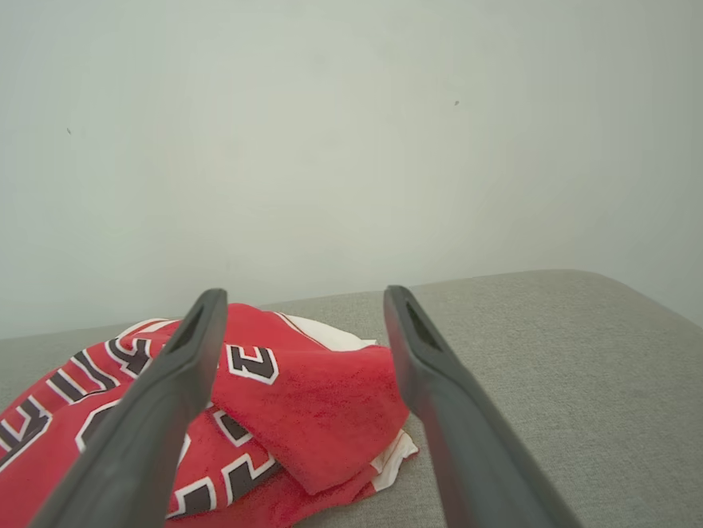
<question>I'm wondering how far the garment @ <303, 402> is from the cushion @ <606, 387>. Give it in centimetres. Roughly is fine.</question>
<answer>Around 24 cm.</answer>
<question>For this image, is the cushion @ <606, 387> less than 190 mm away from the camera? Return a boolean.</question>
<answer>False</answer>
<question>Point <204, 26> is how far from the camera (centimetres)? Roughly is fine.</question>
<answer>Around 54 cm.</answer>
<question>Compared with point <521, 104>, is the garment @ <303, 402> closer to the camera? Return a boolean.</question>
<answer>True</answer>
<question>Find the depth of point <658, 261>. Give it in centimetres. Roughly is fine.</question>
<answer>Around 69 cm.</answer>
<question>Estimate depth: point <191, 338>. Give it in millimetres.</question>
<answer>Around 89 mm.</answer>
